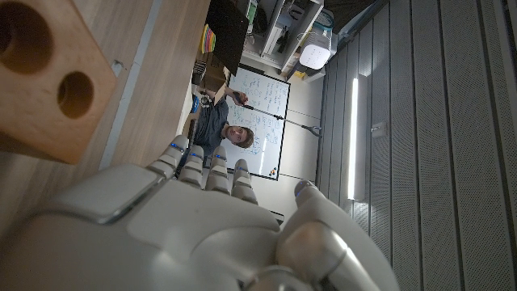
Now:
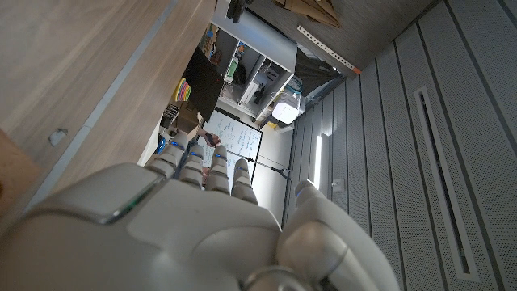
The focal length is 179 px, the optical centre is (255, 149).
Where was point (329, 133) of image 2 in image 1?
[367, 73]
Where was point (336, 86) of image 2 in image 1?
[376, 13]
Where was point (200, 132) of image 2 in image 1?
[227, 91]
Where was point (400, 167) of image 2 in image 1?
[461, 98]
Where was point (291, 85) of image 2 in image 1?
[320, 21]
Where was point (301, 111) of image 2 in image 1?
[333, 51]
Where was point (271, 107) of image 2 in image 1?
[297, 54]
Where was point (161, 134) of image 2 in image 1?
[193, 93]
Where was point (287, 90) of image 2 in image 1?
[316, 29]
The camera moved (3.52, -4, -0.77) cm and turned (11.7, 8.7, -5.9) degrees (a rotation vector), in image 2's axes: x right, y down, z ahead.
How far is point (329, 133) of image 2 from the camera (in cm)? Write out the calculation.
In image 1: (367, 73)
Lens distortion: small, but non-square pixels can throw off triangulation
Depth by eye: about 228.6 cm
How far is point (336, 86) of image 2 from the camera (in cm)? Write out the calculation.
In image 1: (376, 13)
Lens distortion: small, but non-square pixels can throw off triangulation
Depth by eye: about 255.6 cm
